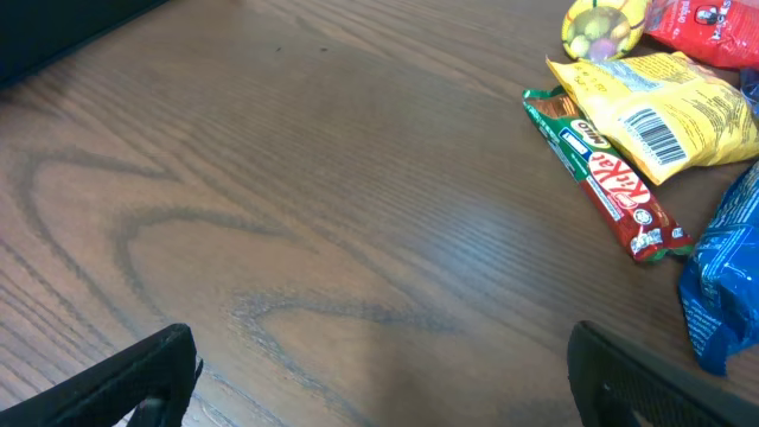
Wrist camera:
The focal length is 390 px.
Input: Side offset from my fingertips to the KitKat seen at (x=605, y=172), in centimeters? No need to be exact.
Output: 13 to the right
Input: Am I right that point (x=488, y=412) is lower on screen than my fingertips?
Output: yes
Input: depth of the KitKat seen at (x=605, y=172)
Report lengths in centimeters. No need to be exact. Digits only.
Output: 23
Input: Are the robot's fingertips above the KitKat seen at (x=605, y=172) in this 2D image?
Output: no
